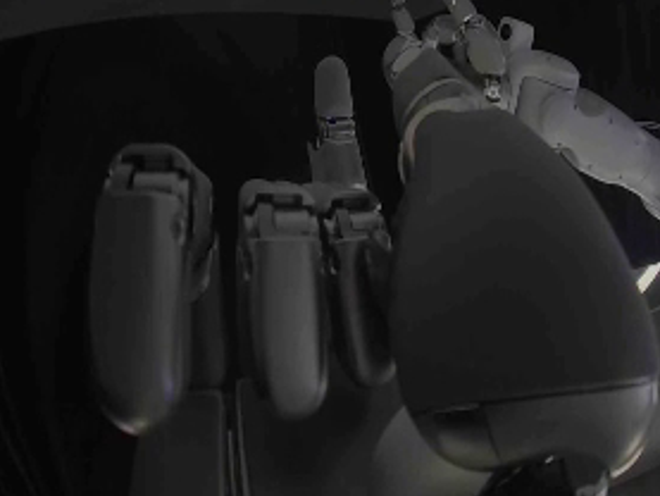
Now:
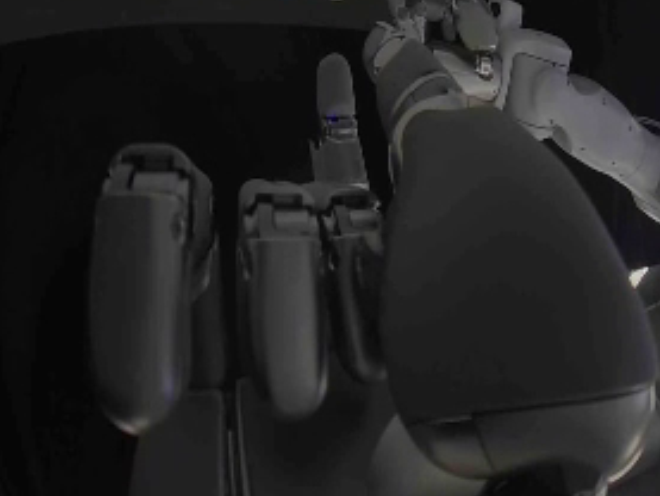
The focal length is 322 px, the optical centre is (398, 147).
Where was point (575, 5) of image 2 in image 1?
out of view
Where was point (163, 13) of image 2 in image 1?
[198, 3]
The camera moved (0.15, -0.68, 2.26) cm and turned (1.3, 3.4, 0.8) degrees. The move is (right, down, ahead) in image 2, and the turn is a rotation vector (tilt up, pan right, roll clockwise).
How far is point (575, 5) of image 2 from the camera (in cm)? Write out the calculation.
Match in image 1: out of view, so can't triangulate
Estimated depth ~ 105.6 cm
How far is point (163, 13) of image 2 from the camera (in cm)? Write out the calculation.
Match in image 1: (198, 3)
Lens distortion: too large to triangulate
Estimated depth ~ 25.9 cm
